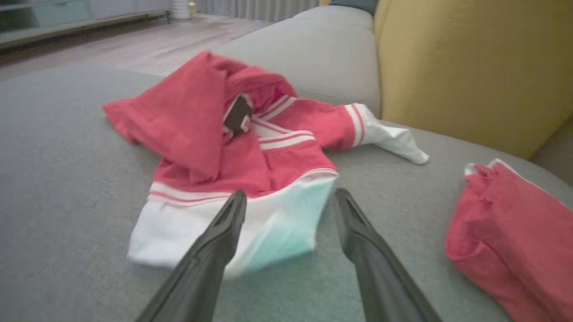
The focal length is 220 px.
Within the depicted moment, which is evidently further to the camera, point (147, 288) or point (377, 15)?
point (377, 15)

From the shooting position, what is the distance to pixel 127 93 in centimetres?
34.3

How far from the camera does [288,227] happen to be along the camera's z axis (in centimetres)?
16.7

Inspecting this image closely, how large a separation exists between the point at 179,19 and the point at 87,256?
11.960 feet

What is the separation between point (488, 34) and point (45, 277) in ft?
2.010

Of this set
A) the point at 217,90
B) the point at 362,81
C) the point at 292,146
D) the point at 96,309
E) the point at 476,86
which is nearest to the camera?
the point at 96,309

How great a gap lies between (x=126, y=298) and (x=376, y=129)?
0.274 meters

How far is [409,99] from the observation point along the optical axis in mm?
455

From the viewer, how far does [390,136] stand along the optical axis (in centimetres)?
26.0

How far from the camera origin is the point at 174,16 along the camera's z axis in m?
2.722

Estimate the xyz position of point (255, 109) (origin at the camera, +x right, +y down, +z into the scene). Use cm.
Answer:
(-3.8, -8.4, 26.6)

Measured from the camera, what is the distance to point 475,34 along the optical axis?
34.2cm

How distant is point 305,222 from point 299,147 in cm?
8.4

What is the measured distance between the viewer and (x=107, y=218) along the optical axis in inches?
7.13

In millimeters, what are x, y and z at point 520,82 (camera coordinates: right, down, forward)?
(401, -168, 356)

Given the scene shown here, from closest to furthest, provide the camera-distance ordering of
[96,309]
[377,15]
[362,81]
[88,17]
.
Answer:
[96,309] → [362,81] → [377,15] → [88,17]

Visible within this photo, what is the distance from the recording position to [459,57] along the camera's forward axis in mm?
369

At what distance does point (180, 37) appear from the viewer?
212.3cm

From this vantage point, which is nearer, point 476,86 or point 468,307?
point 468,307

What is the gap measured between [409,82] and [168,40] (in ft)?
7.784

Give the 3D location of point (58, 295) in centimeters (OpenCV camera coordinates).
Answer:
(-15.6, 7.9, 14.2)

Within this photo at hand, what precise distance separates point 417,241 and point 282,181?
0.127 metres

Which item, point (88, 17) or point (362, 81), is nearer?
point (362, 81)
